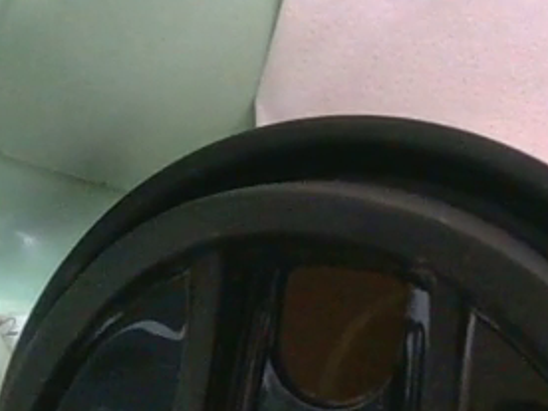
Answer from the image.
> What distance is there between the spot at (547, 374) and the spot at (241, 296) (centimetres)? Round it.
Estimated: 3 centimetres.
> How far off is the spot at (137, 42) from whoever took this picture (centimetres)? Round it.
The camera is 10 centimetres from the spot at (137, 42).
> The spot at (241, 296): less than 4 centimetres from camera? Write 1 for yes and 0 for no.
0
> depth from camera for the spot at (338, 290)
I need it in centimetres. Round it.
It's 7 centimetres away.
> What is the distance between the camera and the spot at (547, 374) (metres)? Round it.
0.06 metres or so.
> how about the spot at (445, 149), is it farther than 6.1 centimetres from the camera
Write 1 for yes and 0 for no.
1
